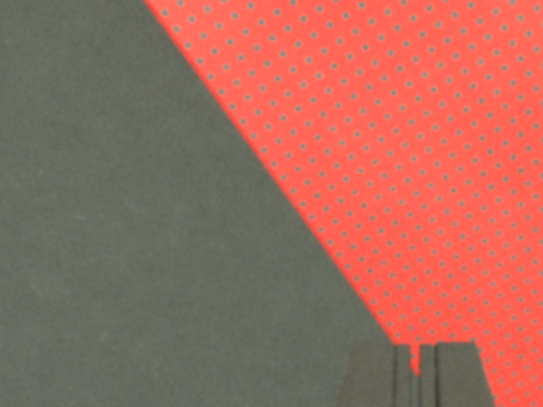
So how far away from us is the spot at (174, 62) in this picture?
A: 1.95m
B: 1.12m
B

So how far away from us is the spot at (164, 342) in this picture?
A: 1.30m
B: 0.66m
A

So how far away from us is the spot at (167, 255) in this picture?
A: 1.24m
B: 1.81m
A

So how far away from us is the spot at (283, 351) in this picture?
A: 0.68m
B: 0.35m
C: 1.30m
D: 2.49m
C

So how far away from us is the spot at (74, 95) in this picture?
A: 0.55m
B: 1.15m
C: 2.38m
B

